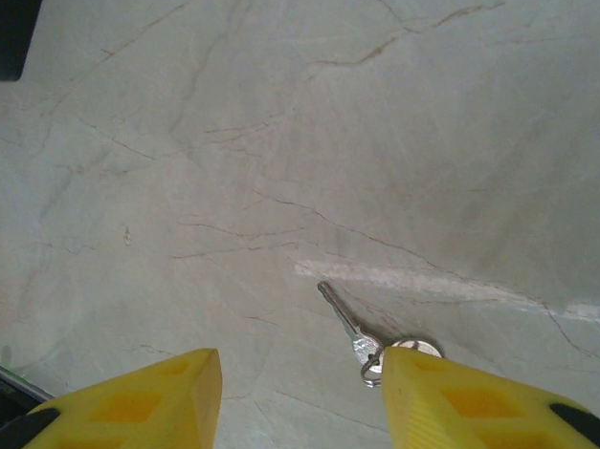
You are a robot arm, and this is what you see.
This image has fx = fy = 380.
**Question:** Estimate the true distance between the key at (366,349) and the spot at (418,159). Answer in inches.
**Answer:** Approximately 3.0 inches.

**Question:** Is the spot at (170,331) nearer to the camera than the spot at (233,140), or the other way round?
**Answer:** The spot at (233,140).

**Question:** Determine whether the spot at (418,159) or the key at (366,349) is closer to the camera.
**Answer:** The spot at (418,159).

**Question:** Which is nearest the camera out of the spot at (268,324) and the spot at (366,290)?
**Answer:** The spot at (366,290).

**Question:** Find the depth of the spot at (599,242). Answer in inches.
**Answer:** Approximately 3.9 inches.

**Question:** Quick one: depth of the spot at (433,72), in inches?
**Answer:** Approximately 4.2 inches.

